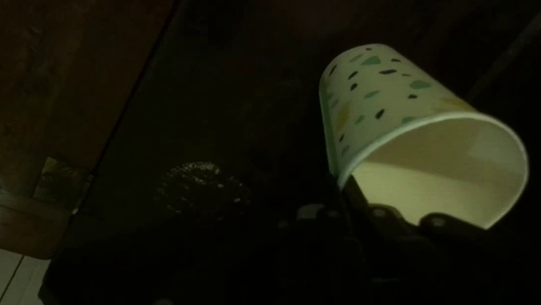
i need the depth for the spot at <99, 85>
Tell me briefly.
Looks like 9.3 inches.

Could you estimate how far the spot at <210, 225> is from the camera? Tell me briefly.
Close to 12.4 inches.

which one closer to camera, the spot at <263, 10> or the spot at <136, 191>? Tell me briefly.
Closer: the spot at <263, 10>

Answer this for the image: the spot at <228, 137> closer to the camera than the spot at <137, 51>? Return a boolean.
false

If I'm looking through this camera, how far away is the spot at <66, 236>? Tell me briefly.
I'd say 11.6 inches.

